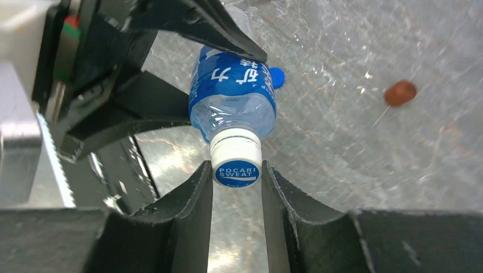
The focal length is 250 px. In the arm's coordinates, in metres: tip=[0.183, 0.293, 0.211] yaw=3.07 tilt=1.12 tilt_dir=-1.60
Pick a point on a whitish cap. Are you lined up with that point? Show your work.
Whitish cap: at (236, 149)
Spot straight below the gripper: (237, 164)
Offset right in the picture ~ 0.002 m
Offset up in the picture ~ 0.006 m
Picture right, in the arm's axes = (cos(yaw), sin(yaw)) = (cos(3.07), sin(3.07)) = (-0.997, 0.072)
Picture up, in the arm's axes = (-sin(yaw), cos(yaw)) = (-0.072, -0.997)
Move = offset right * picture right + offset up * picture up = 0.002 * (-0.997, 0.072) + 0.006 * (-0.072, -0.997) = (-0.002, -0.006) m
Target = tip + move = (0.183, 0.293) + (-0.002, -0.006) = (0.181, 0.287) m
Length of the move = sqrt((-0.002)**2 + (-0.006)**2) = 0.006 m
Lined up (within 0.02 m)? 0.006 < 0.02, so yes
